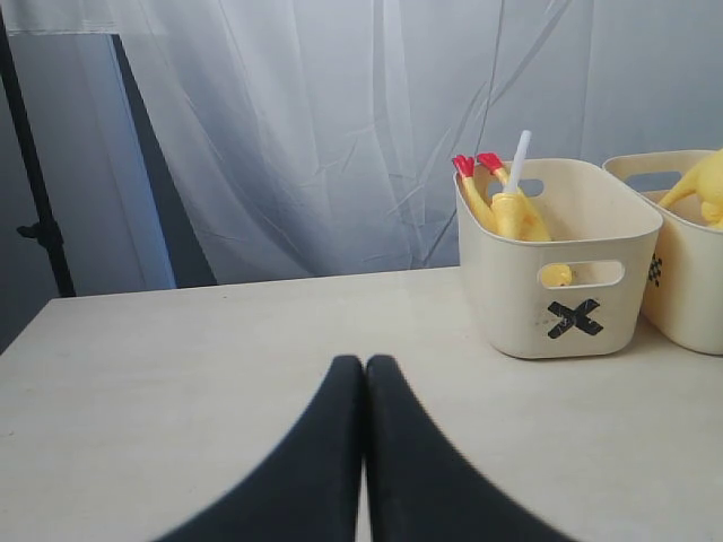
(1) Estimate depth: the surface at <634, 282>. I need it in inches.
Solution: 21.2 in, roughly.
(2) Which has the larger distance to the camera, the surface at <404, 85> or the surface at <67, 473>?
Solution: That's the surface at <404, 85>.
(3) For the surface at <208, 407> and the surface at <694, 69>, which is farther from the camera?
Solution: The surface at <694, 69>, it's more distant.
